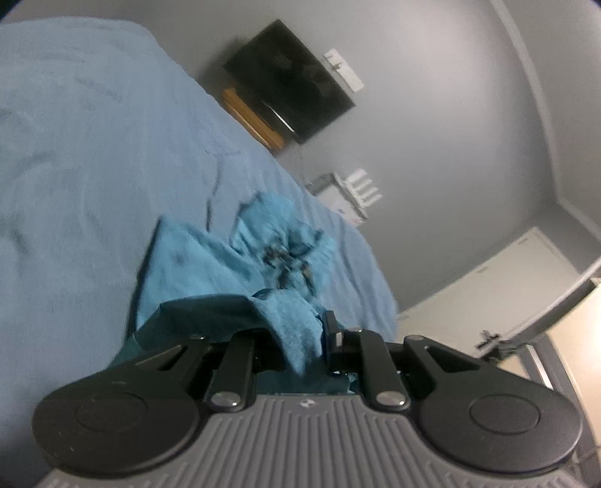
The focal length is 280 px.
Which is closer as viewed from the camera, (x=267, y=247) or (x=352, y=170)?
(x=267, y=247)

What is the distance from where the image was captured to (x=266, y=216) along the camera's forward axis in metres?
0.704

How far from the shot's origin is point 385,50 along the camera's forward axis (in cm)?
150.3

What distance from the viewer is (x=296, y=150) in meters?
1.892

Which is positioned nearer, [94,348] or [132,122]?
[94,348]

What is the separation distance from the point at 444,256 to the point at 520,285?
926mm

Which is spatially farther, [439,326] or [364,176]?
[439,326]

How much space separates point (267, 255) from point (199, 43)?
1694 mm

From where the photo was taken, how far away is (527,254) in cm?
237.3

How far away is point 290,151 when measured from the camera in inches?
74.69

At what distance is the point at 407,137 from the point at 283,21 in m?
1.243

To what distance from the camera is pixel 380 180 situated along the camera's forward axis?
2.084 meters

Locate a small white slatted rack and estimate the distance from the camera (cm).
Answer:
(361,188), 211.2 cm

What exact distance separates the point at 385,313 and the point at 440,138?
1.632 m

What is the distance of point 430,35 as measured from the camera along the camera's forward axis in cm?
141.3

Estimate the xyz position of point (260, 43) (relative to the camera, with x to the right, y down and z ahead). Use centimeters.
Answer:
(-28.5, -127.5, 133.2)

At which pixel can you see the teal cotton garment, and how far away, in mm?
(210,259), 485 mm

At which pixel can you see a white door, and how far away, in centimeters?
[500,285], 242.5 centimeters

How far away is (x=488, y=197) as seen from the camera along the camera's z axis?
2.235 m

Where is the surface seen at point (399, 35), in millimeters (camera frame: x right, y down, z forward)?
(651, -1522, 1429)

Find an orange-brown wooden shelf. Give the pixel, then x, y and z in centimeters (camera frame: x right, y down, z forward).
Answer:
[252, 116], at (-33.8, -83.1, 154.2)

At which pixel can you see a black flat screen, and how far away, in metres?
(289, 83), 1.516 metres

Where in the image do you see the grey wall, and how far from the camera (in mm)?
(432, 131), 1867 mm
